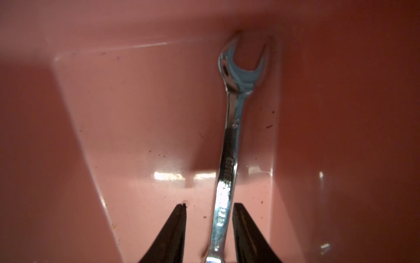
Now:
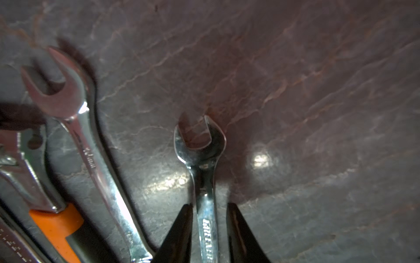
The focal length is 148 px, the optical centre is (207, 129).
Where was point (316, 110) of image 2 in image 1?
out of view
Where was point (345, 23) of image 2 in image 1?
out of view
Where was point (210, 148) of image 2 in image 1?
moved
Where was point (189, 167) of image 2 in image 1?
moved
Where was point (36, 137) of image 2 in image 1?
out of view
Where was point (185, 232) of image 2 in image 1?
on the gripper
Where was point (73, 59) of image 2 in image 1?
out of view
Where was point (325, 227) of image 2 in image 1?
out of view
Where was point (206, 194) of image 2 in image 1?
moved
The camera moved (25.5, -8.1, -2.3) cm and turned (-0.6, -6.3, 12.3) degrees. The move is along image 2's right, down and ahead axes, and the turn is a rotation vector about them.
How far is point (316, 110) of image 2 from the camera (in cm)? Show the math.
In image 1: out of view, so can't triangulate
Depth ≈ 8.2 cm
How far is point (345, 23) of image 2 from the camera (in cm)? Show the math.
In image 1: out of view, so can't triangulate
Depth ≈ 6.8 cm
